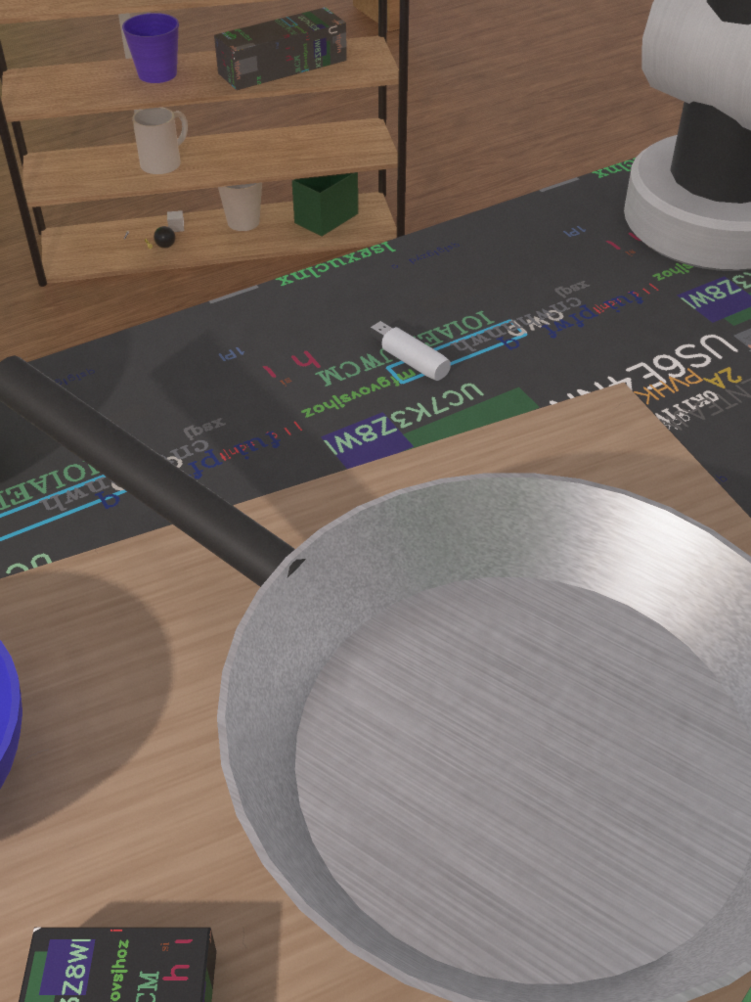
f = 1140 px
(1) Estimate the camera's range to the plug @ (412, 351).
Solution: The depth is 0.632 m.
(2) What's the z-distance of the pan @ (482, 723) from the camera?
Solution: I'd estimate 0.473 m.
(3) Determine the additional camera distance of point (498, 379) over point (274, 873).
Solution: Close to 0.249 m.
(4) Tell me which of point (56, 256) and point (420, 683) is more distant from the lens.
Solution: Point (56, 256) is the farther one.
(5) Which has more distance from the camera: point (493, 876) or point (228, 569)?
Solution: point (228, 569)
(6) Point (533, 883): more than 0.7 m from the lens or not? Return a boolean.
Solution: false
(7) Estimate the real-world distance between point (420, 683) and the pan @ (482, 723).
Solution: It's about 0.032 m.
